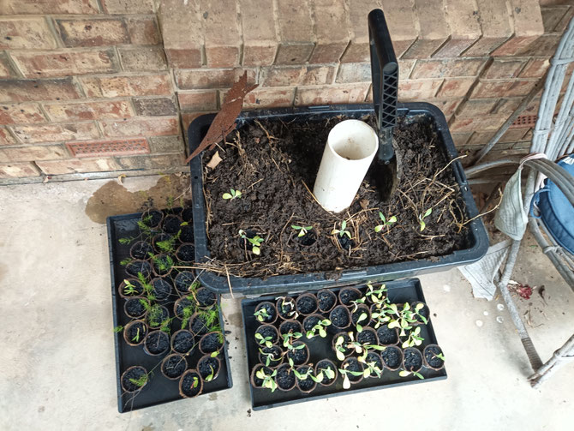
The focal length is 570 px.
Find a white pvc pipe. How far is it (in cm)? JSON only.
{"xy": [344, 164], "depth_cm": 117.8}
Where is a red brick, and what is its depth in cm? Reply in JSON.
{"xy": [65, 62], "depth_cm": 127.5}
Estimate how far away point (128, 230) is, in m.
1.637
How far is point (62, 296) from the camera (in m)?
1.574
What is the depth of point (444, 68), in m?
1.383
